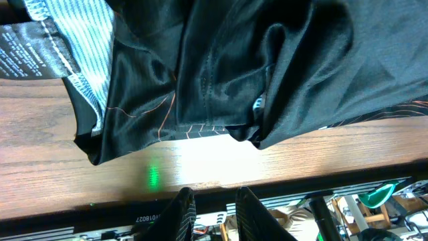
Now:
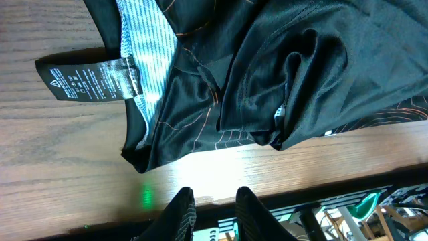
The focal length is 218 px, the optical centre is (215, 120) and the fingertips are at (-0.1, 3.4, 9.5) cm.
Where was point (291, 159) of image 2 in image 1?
[310, 148]
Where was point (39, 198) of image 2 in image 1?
[40, 178]
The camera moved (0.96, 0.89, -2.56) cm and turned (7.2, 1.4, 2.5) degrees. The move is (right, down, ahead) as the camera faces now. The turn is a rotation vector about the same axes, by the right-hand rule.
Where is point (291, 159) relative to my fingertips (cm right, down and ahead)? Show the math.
Match in image 1: (310, 148)
Lens distortion: small
Without the rotation = (310, 148) rotated by (-7.2, -1.4, -2.5) degrees = (308, 172)
Disparity in x = 308 - 291 = 17 px
Pixels from centre = 308 - 215 = 93 px
Depth = (focal length · move right - pixels from centre · move ahead) / disparity = (218 · 0.96 - 93 · (-2.56)) / 17 = (209.28 - (-238.08)) / 17 = 447.36 / 17 = 26.3 cm
Right of the camera = (x - centre x) · depth / focal length = (291 - 215) · 26.3 / 218 = 9.2 cm
Down from the camera = (y - centre y) · depth / focal length = (159 - 120) · 26.3 / 218 = 4.7 cm
From the fingertips = (right, down, depth) - fingertips = (9.2, 4.7, 26.3) - (-0.1, 3.4, 9.5) = (9.3, 1.3, 16.8) cm
Between the fingers? no
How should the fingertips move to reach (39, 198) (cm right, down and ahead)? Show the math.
Match in image 1: (40, 178)
Lens distortion: small
Without the rotation = (40, 178) rotated by (-7.2, -1.4, -2.5) degrees = (26, 218)
Disparity in y = 218 - 198 = 20 px
Pixels from centre = 218 - 120 = 98 px
Depth = (focal length · move down - pixels from centre · move ahead) / disparity = (218 · 0.89 - 98 · (-2.56)) / 20 = (194.02 - (-250.88)) / 20 = 444.9 / 20 = 22.2 cm
Right of the camera ≈ -18.2 cm
Down from the camera ≈ 8.0 cm
From the fingertips = (right, down, depth) - fingertips = (-18.2, 8.0, 22.2) - (-0.1, 3.4, 9.5) = (-18.1, 4.6, 12.7) cm
Between the fingers? no
